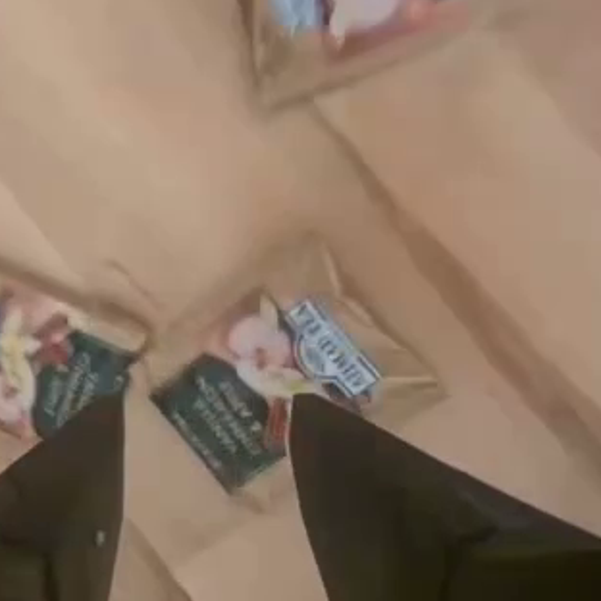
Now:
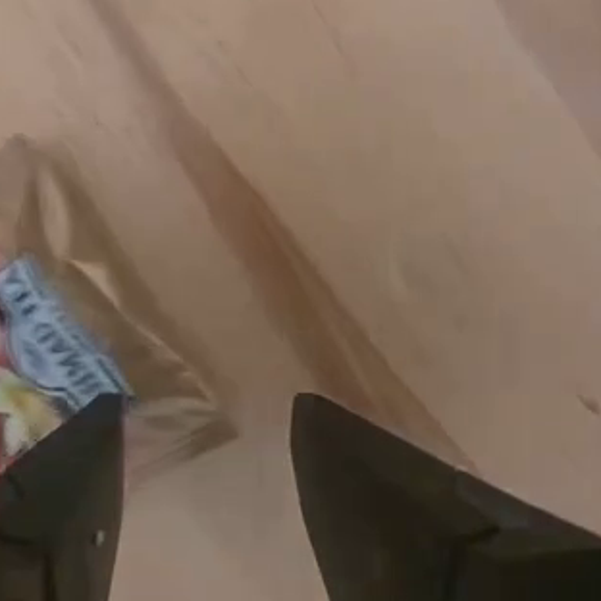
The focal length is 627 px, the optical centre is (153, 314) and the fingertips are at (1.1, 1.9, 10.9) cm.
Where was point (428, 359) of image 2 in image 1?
[562, 343]
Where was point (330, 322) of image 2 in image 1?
[501, 324]
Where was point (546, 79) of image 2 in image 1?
out of view
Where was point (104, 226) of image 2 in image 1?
[351, 277]
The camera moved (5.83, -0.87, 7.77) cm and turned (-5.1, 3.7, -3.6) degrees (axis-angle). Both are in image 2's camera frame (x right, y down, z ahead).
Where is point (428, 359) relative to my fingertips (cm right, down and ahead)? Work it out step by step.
Same point in image 1: (562, 343)
Lens distortion: too large to triangulate
Estimated depth ~ 10.6 cm
Right of the camera = (x - centre x) * depth / focal length = (428 - 153) * 10.6 / 627 = 4.6 cm
Down from the camera = (y - centre y) * depth / focal length = (359 - 314) * 10.6 / 627 = 0.8 cm
From the fingertips = (right, down, depth) - fingertips = (4.6, 0.8, 10.6) - (1.1, 1.9, 10.9) = (3.5, -1.1, -0.3) cm
Between the fingers? maybe
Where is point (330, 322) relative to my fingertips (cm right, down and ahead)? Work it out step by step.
Same point in image 1: (501, 324)
Lens distortion: small
With the camera's turn undone = (501, 324) rotated by (5.1, -3.7, 3.6) degrees = (451, 289)
Shift in x = 451 - 330 = 121 px
Pixels from centre = 451 - 153 = 298 px
Depth = (focal length * move right - pixels from centre * move ahead) / shift = (627 * 5.83 - 298 * 7.77) / 121 = (3655.41 - 2315.46) / 121 = 1339.95 / 121 = 11.1 cm
Right of the camera = (x - centre x) * depth / focal length = (330 - 153) * 11.1 / 627 = 3.1 cm
Down from the camera = (y - centre y) * depth / focal length = (322 - 314) * 11.1 / 627 = 0.1 cm
From the fingertips = (right, down, depth) - fingertips = (3.1, 0.1, 11.1) - (1.1, 1.9, 10.9) = (2.0, -1.8, 0.2) cm
Between the fingers? maybe
